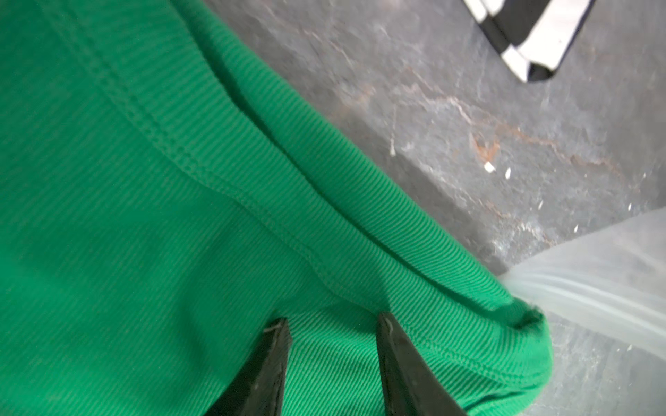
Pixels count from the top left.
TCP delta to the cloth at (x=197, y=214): left by 0.05 m, then up by 0.05 m, then forward by 0.01 m
